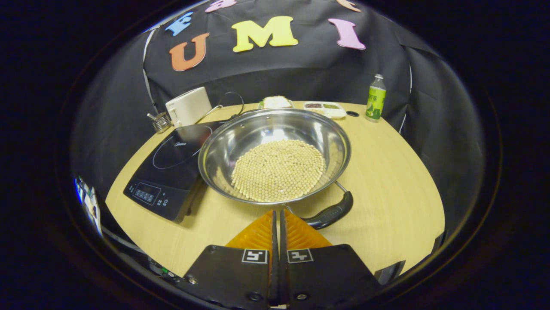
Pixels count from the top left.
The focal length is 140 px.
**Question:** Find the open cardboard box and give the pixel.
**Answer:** I can't see the open cardboard box here.

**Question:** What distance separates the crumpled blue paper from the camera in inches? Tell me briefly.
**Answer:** I don't see the crumpled blue paper anywhere in the frame.

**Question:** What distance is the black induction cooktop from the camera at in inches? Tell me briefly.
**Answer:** Its depth is about 9.7 inches.

